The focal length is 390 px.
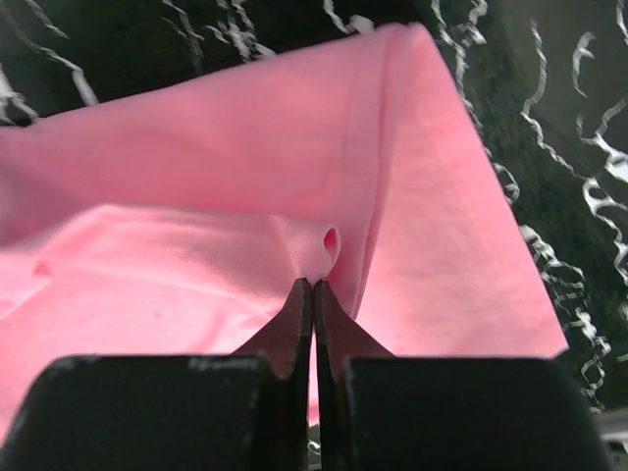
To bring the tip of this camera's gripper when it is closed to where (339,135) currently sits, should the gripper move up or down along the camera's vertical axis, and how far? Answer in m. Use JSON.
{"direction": "up", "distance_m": 0.073}

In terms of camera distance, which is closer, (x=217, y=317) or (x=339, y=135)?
(x=339, y=135)

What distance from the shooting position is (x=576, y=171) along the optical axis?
0.677 feet

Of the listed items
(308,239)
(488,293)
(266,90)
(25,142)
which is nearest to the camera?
(308,239)

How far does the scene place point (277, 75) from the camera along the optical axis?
18.5 centimetres

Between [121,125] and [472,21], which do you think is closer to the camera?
[472,21]

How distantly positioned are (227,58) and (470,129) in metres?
0.126

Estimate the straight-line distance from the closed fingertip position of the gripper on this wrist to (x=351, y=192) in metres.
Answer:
0.082

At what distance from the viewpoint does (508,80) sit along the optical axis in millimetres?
182

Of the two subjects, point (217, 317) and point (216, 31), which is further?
point (217, 317)

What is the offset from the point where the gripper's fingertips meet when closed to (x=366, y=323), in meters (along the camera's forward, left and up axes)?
(0.139, -0.038, -0.043)

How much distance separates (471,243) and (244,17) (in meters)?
0.177

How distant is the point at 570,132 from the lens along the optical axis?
19.4 centimetres

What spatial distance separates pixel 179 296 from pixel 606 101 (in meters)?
0.288

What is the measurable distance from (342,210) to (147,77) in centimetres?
12.3

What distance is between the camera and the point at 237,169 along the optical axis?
21.5 cm

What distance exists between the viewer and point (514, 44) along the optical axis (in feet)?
0.566

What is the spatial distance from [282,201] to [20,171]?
0.157 meters

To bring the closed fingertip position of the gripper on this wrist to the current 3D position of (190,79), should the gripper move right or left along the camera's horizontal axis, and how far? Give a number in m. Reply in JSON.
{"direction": "left", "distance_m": 0.063}

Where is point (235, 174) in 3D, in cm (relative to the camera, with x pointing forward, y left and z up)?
(21.7, 4.7, 3.7)

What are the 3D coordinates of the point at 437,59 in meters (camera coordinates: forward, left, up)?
(0.177, -0.055, 0.084)

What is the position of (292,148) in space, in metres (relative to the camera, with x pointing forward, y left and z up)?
(0.206, 0.013, 0.049)

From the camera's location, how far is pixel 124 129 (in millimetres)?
208

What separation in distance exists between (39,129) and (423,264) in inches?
9.46

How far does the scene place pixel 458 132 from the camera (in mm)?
196

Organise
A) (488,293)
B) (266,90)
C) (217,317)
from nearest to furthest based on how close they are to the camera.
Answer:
(266,90) < (488,293) < (217,317)

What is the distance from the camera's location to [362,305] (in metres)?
0.277
